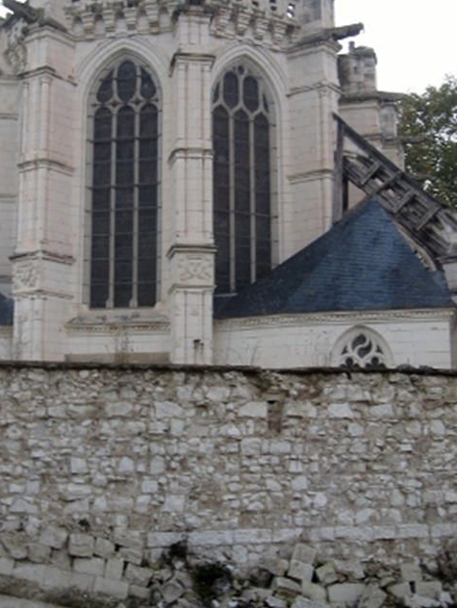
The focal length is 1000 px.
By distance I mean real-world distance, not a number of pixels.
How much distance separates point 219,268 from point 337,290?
369 centimetres

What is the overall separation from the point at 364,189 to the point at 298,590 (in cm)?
1259

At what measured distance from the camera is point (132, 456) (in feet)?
25.3

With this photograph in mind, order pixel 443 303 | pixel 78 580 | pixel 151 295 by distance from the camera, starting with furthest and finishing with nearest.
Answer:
1. pixel 151 295
2. pixel 443 303
3. pixel 78 580

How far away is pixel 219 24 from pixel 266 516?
13703mm

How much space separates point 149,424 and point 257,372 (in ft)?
3.12

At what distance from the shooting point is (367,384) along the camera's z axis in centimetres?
826

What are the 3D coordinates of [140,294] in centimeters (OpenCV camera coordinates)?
(-165, -18, 1886)

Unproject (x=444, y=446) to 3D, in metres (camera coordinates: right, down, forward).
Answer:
(1.78, 1.17, 8.36)

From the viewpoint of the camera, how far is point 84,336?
1840cm

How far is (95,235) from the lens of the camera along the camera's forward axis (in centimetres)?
1917

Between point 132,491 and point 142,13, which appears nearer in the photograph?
point 132,491

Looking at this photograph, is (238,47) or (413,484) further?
(238,47)

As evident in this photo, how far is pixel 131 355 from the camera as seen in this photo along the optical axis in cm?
1819

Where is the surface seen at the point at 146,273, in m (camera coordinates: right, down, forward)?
(-1.55, -0.58, 18.96)

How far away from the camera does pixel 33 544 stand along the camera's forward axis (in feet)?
24.0

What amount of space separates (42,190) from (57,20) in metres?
3.50

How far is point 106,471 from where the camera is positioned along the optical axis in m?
7.65

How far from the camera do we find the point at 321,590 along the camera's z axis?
7.63 meters

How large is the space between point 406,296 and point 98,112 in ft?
24.4

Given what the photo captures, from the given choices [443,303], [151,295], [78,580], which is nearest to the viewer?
[78,580]

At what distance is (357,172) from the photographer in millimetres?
19504
